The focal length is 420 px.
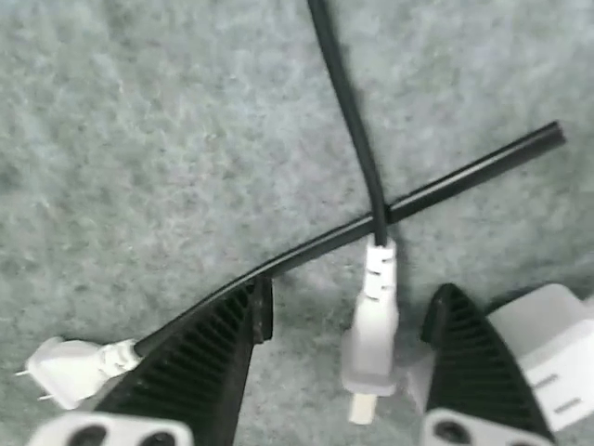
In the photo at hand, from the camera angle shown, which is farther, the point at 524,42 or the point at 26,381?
the point at 26,381

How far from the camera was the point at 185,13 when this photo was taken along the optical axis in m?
0.094

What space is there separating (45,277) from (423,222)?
0.118 metres

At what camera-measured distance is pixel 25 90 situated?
10.7 cm

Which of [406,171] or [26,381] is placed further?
[26,381]

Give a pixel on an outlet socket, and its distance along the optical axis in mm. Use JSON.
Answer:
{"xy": [557, 348], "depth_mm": 98}

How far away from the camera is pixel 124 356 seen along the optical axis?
0.133 meters

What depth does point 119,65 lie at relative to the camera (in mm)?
101

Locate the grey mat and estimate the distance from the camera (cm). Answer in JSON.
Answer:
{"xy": [140, 139], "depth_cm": 11.0}

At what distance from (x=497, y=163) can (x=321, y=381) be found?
0.089 metres

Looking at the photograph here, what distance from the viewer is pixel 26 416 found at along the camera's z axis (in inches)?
6.72

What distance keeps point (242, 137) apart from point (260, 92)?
12 mm

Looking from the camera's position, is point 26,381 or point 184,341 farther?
point 26,381

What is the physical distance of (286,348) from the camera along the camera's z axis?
0.137 m

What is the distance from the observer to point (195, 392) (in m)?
0.086

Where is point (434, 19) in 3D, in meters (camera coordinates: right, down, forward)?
(0.027, -0.043, 0.089)

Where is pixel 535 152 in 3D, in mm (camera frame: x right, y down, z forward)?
(52, -16, 96)

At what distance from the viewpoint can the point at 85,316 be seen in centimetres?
14.1

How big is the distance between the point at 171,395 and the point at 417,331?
74mm
